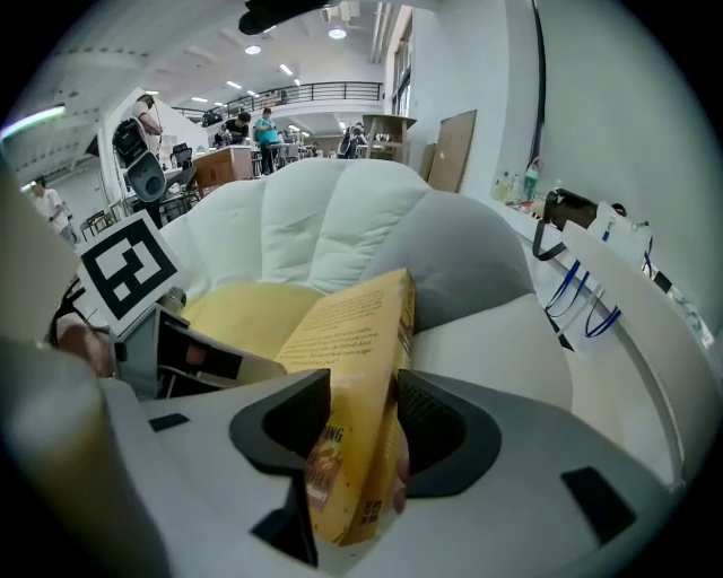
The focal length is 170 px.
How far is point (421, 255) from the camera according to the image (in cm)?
23.8

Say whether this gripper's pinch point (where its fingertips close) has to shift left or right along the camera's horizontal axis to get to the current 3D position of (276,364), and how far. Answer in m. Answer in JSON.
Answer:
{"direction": "left", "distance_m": 0.072}

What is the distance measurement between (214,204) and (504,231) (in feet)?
2.168

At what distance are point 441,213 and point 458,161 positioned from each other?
51.73 inches

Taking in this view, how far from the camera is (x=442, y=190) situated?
4.285ft

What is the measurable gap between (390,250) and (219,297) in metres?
0.384

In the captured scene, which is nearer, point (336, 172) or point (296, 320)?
point (296, 320)

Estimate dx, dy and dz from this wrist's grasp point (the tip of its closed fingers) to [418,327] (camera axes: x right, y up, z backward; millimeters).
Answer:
(84, 0, -109)

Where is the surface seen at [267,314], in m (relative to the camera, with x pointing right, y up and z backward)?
(-0.170, -0.048, -0.286)

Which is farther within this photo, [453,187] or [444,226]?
[453,187]

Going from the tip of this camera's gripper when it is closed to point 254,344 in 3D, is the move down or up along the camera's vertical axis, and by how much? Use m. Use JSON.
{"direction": "down", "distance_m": 0.035}

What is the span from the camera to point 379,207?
333 millimetres

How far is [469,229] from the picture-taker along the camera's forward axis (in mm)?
208

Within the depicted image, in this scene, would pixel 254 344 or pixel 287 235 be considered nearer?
pixel 254 344

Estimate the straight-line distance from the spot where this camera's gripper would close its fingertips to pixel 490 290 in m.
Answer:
0.187

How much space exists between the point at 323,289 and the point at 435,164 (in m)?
1.812

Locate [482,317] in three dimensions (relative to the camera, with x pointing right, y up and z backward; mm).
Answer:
(142, -34, -171)

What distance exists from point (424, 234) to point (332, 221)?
22.4 cm

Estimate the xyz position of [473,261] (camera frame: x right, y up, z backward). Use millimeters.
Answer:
(144, 34, -192)

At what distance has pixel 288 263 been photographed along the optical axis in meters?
0.409

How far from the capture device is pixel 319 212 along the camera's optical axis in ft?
1.312

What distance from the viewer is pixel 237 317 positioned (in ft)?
0.892

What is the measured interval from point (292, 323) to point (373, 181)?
349 mm

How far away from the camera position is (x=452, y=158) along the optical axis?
1101 millimetres

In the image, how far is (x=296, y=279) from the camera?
40.9 cm

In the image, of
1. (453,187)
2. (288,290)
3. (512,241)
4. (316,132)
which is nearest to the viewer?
(512,241)

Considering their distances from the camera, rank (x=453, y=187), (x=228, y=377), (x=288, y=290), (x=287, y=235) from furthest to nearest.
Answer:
(x=453, y=187)
(x=287, y=235)
(x=288, y=290)
(x=228, y=377)
